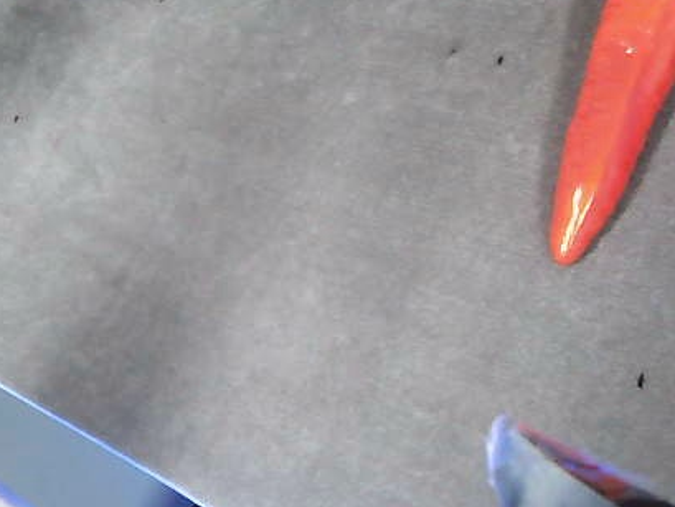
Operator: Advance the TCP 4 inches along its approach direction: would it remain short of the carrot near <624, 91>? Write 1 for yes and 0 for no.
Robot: 1
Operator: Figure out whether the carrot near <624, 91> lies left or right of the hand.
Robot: right
